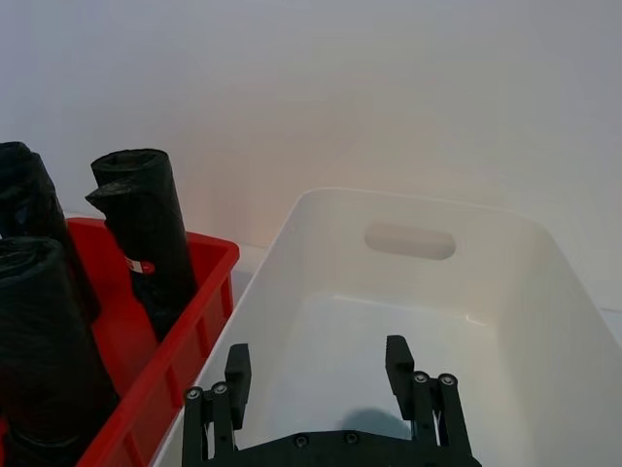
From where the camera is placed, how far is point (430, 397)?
14.0cm

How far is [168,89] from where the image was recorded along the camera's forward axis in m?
0.38

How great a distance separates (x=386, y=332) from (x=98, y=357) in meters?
0.23

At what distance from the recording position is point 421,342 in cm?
33.2

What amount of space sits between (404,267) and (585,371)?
0.532ft

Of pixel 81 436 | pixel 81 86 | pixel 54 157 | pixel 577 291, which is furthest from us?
pixel 54 157

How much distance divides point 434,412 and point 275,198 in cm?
30.7

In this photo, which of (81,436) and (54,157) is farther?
(54,157)

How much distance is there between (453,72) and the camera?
30.7 centimetres

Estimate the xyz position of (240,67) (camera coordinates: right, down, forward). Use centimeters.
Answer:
(-6.3, -15.2, 34.8)

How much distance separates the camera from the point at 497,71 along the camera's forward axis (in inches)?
11.76

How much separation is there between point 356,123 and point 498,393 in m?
0.25

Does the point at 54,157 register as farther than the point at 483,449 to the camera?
Yes

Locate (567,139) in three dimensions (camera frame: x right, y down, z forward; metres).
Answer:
(0.212, -0.077, 0.311)

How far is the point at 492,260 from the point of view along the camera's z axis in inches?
12.77

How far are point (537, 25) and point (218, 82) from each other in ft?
0.88

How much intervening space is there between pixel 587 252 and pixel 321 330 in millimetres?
261

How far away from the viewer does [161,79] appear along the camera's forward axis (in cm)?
37.3

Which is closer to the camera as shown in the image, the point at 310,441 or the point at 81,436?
the point at 310,441

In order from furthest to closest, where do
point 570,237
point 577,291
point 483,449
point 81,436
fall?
point 570,237 → point 483,449 → point 577,291 → point 81,436

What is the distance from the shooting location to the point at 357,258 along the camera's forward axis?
35.7cm

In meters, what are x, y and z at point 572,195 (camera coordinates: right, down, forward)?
(0.232, -0.034, 0.333)

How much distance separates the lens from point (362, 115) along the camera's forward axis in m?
0.34
